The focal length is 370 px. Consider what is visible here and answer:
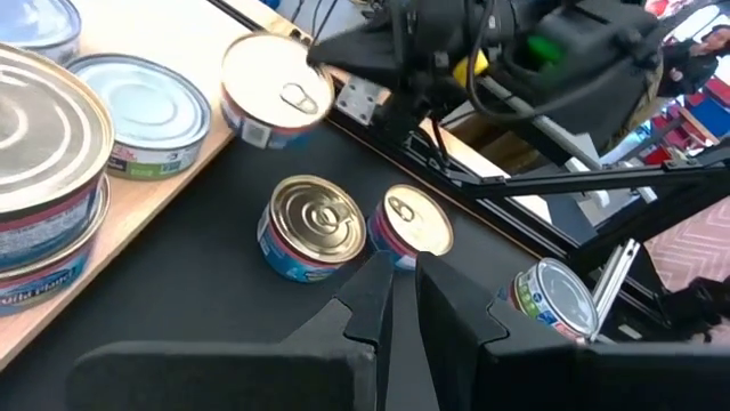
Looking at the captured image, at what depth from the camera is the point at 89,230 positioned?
16.1 cm

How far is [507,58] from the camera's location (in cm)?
28.1

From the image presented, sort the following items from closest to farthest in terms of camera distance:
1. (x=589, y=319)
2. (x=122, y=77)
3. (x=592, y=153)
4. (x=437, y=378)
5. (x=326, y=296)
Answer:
1. (x=437, y=378)
2. (x=122, y=77)
3. (x=326, y=296)
4. (x=589, y=319)
5. (x=592, y=153)

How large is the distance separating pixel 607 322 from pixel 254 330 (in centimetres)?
60.7

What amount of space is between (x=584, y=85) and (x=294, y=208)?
22.0cm

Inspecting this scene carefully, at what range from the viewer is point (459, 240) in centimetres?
47.2

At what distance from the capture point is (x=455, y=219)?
1.629ft

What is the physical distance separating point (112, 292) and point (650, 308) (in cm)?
76.3

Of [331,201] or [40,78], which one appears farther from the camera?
[331,201]

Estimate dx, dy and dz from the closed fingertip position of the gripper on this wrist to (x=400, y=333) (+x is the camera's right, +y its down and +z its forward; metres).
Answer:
(0.020, 0.093, 0.222)

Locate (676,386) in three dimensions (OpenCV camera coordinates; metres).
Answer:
(0.029, 0.017, 0.035)

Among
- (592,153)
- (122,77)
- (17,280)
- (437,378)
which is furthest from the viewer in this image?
(592,153)

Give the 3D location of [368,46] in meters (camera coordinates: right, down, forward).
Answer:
(0.001, -0.127, 0.288)

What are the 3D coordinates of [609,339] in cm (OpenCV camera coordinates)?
(41.8, 22.6, 63.3)

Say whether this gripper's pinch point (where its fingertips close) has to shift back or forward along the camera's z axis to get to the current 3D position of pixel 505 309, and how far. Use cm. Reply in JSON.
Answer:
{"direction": "back", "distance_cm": 3.9}

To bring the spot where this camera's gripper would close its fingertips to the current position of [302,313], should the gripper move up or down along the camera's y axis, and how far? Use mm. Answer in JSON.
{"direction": "down", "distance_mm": 63}

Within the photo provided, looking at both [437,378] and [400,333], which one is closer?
[437,378]

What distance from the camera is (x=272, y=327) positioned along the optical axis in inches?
10.65

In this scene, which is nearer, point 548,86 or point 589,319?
point 548,86

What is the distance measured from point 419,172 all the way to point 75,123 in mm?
405

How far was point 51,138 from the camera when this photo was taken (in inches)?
5.28

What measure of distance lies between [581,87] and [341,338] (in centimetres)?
24.9

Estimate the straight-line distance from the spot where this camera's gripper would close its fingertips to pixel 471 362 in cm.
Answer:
4.7

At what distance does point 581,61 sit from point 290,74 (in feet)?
0.664

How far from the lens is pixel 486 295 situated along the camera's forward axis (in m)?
0.077

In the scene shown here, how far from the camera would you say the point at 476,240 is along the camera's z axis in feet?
1.620

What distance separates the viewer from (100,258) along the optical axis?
0.196 metres
